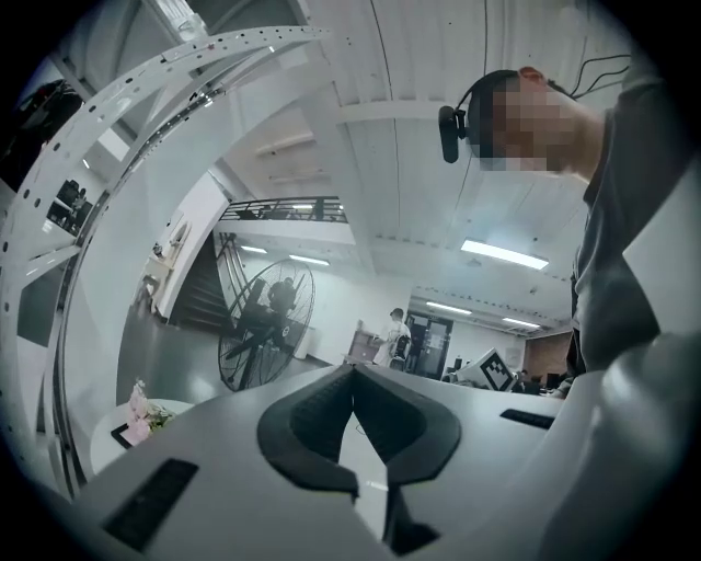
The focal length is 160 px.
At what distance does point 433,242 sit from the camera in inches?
98.78

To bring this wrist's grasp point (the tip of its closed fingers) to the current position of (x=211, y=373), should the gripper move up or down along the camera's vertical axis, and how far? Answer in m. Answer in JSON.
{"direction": "down", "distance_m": 1.352}

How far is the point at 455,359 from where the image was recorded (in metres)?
4.318

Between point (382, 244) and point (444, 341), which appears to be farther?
point (444, 341)

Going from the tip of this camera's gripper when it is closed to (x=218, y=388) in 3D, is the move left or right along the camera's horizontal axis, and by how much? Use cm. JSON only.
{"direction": "left", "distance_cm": 195.5}

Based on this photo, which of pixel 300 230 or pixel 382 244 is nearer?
pixel 382 244

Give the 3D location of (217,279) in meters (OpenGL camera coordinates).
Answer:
(-3.248, 0.016, -3.428)

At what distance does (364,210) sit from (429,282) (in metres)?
2.490

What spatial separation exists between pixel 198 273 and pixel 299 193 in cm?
425.5

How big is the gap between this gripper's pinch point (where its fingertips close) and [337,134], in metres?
1.773

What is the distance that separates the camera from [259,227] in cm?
383.9

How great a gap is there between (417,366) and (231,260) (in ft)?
20.712

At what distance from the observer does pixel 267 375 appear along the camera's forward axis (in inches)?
36.06

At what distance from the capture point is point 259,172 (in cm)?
535.6

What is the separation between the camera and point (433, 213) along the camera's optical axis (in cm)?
197.1

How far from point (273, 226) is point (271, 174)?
362.2cm

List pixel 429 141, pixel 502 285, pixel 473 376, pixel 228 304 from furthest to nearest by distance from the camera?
pixel 228 304 → pixel 502 285 → pixel 429 141 → pixel 473 376

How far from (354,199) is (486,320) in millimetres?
5086

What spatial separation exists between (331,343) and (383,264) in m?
2.113

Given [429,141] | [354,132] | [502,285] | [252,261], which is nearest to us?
[429,141]

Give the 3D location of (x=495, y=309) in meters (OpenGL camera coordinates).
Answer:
(3.938, -0.784, -3.588)

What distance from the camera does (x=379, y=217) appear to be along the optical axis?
7.919 feet

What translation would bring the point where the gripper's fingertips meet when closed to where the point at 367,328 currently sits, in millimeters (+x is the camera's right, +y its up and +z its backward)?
(370, -970, -3348)

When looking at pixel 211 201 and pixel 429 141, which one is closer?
pixel 429 141

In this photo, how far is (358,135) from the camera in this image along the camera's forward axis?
1.338 metres

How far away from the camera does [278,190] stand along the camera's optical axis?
5.796m

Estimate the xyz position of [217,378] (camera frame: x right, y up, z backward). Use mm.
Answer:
(-2024, -1502, -1905)
